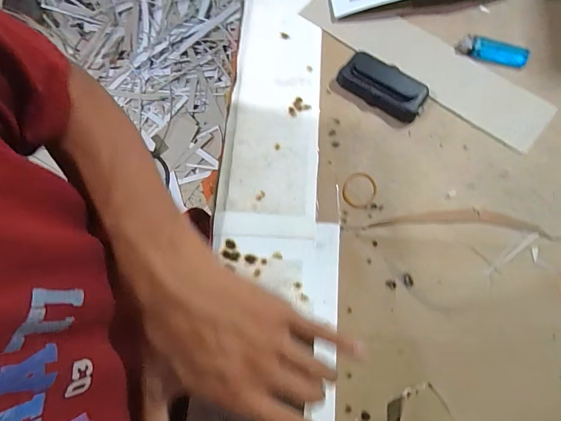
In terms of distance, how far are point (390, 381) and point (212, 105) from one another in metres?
1.11

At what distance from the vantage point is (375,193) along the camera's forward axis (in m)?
0.40

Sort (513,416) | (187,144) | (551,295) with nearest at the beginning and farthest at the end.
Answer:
(513,416)
(551,295)
(187,144)

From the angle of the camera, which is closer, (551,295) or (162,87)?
(551,295)

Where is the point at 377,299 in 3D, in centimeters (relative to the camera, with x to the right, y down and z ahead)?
(10.2, 9.3, 37.1)

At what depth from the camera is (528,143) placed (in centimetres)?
41.5

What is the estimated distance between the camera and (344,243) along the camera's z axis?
15.27 inches

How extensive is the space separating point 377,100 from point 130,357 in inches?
14.63

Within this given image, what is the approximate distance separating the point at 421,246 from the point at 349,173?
0.11 m

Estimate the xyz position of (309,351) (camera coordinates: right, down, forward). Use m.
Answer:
(0.022, 0.105, 0.266)

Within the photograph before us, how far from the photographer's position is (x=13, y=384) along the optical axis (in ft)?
0.57

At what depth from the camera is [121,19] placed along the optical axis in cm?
126.7

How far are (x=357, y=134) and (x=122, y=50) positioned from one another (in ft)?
3.94

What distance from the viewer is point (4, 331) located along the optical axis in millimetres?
169

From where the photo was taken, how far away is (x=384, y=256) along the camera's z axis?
383 millimetres

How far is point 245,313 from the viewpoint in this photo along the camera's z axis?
24.3cm

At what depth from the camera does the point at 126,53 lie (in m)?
1.27

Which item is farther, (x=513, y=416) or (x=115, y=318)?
(x=513, y=416)

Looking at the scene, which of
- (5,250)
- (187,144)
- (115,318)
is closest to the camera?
(5,250)

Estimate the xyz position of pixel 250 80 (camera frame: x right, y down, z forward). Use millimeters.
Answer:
(-38, -166, 453)

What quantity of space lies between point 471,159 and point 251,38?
319 mm

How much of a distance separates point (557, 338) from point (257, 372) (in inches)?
12.24

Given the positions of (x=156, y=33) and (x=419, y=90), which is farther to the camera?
(x=156, y=33)
